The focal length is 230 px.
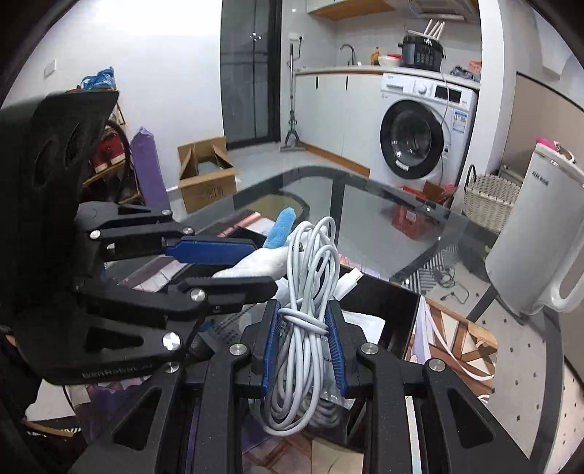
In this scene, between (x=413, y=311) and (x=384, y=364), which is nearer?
(x=384, y=364)

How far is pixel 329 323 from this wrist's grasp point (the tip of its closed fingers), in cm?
3.0

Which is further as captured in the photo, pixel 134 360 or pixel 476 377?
pixel 476 377

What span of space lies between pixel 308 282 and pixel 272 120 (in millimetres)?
2445

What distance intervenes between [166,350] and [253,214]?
31.9 cm

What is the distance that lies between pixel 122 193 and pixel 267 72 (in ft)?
5.844

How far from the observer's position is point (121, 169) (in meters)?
0.955

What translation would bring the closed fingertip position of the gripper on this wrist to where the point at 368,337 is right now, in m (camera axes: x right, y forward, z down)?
(0.043, 0.012, 0.021)

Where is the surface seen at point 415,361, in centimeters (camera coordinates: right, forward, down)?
(10.9, 17.9, 10.6)

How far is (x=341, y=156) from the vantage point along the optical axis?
5.950 ft

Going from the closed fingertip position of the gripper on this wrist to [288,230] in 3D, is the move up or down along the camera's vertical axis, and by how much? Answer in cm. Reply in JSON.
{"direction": "up", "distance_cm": 5.1}

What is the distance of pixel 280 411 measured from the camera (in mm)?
92

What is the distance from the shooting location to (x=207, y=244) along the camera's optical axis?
0.427 feet

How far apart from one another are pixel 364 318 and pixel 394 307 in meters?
0.031

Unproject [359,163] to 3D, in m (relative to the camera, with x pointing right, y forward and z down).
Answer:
(0.454, 1.660, -0.721)

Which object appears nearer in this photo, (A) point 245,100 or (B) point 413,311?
(B) point 413,311

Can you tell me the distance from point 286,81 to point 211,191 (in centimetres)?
157.8

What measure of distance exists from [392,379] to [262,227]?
30.6cm

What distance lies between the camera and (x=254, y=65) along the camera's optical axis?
5.170ft

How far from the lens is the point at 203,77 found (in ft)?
3.229

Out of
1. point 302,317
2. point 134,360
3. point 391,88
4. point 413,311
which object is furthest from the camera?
point 391,88

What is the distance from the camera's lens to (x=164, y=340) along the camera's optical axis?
70 millimetres

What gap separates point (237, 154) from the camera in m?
2.080

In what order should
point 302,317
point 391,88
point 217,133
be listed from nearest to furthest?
point 302,317
point 391,88
point 217,133

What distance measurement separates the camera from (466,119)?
745 millimetres

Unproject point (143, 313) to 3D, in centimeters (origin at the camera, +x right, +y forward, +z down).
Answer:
(-6.7, 7.5, 2.6)

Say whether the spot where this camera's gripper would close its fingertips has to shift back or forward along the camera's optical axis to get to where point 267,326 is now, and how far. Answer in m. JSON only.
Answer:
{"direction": "back", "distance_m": 0.034}
